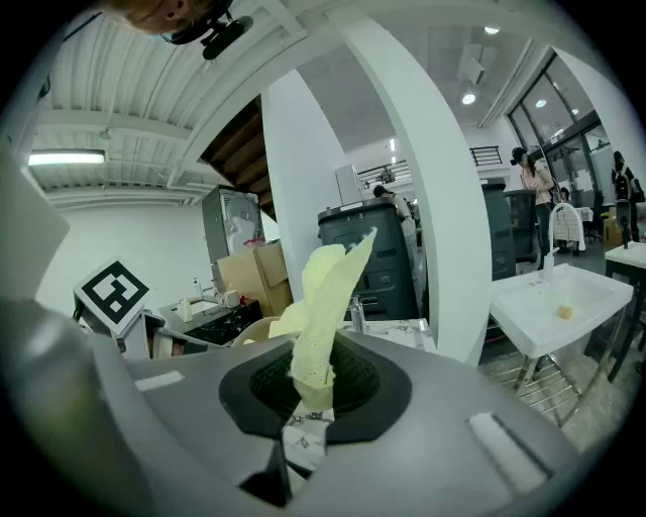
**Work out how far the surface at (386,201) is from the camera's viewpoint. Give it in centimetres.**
The surface at (386,201) sits about 79.9 centimetres away.

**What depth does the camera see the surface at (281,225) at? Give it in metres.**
Somewhere near 1.015 metres.

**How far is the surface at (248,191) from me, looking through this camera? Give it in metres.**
Close to 1.798 metres.

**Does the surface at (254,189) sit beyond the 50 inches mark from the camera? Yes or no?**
Yes

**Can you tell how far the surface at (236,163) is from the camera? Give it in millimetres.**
Roughly 1910 millimetres from the viewpoint.

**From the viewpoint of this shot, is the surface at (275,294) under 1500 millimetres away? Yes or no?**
Yes

